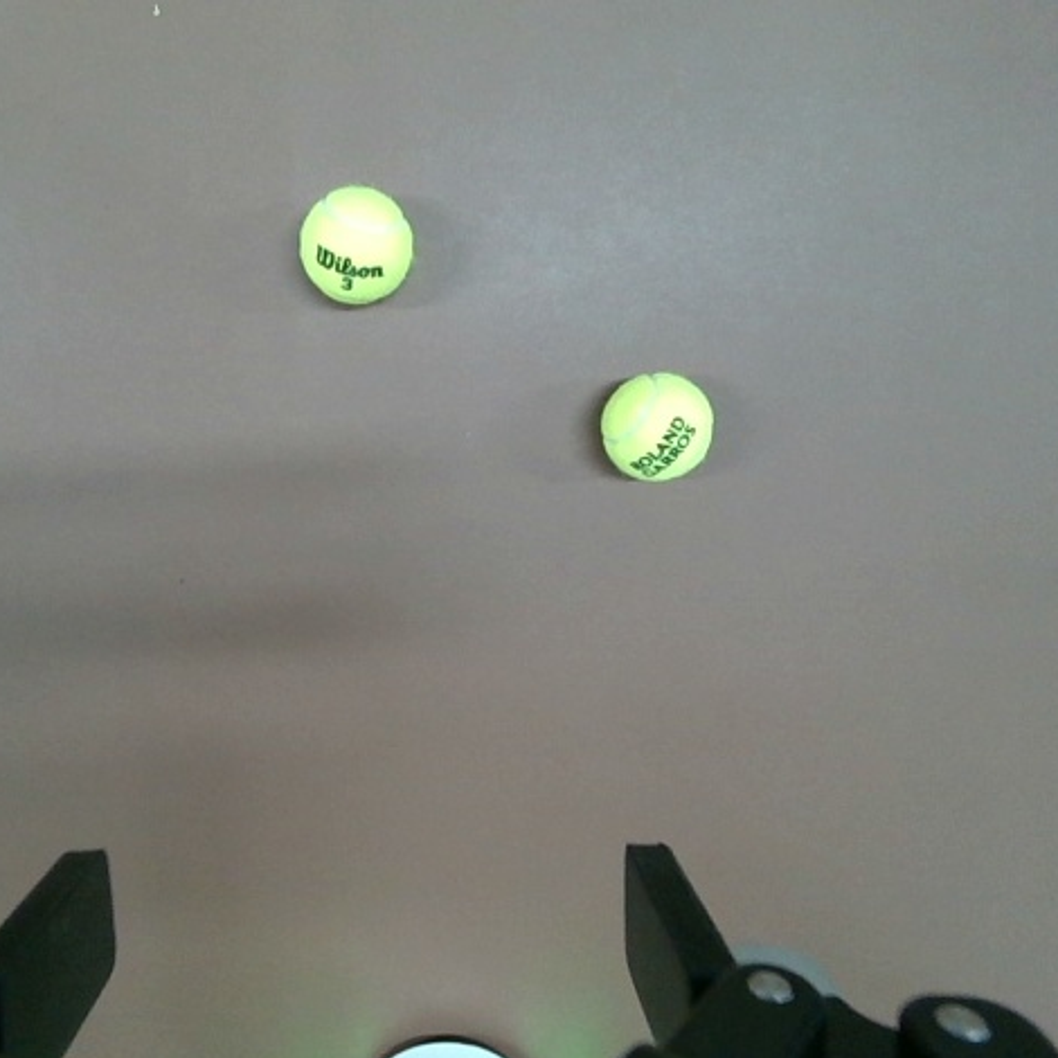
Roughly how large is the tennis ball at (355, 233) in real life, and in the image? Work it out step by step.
True span ≈ 6.5 cm
Endpoints: (355, 187), (355, 302)
Apparent span = 302 - 187 = 115 px
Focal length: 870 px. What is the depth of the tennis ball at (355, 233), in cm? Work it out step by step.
Depth = focal length × true span / apparent span = 870 × 6.5 / 115 = 49.2 cm
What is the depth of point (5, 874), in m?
0.674
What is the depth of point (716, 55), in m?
0.529
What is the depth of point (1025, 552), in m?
0.598
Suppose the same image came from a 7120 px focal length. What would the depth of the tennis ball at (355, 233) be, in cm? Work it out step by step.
Depth = focal length × true span / apparent span = 7120 × 6.5 / 115 = 402.4 cm
